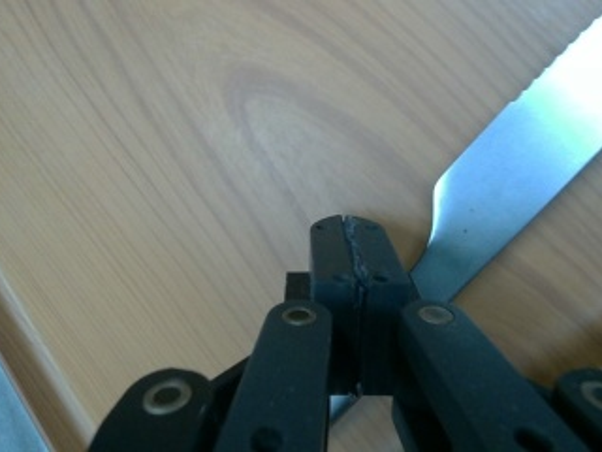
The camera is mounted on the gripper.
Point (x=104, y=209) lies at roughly 14.7 cm from the camera.
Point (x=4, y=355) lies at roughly 16.5 cm from the camera.
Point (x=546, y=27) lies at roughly 8.8 cm from the camera.
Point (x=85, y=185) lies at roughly 15.1 cm from the camera.
